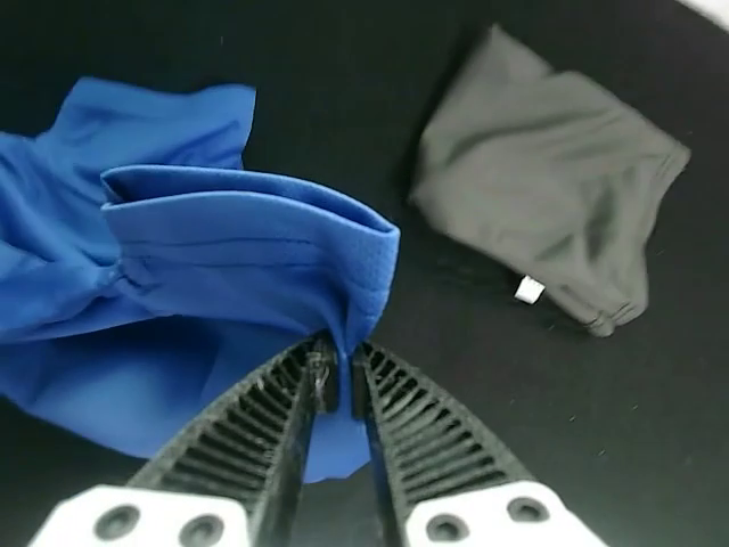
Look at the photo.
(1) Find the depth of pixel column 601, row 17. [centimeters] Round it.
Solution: about 42 cm
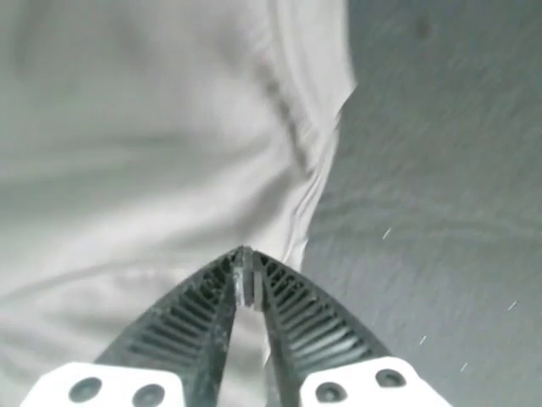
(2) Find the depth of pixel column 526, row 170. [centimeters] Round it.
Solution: about 20 cm
